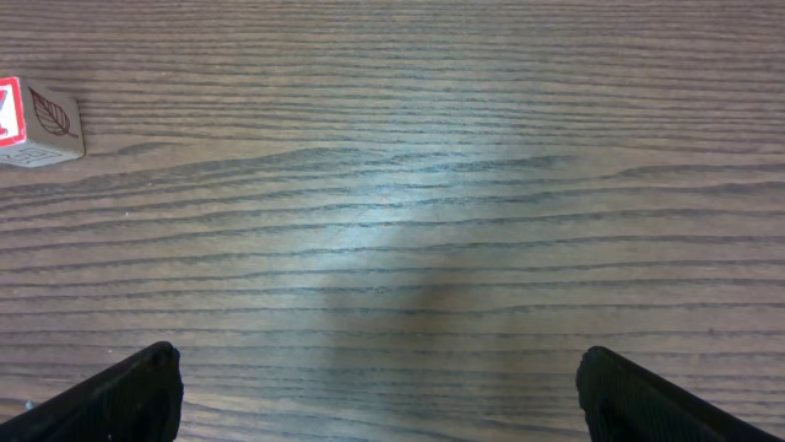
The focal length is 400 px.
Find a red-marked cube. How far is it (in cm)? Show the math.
Location: (36, 120)
Edge pixels: (42, 86), (42, 165)
Apparent size = 165 - 86 = 79 px
Real size ~ 3.7 cm
Distance = focal length * real size / apparent size = 400 * 3.7 / 79 = 18.7 cm
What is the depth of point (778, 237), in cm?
17.1
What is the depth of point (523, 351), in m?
0.177
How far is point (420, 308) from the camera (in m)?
0.181
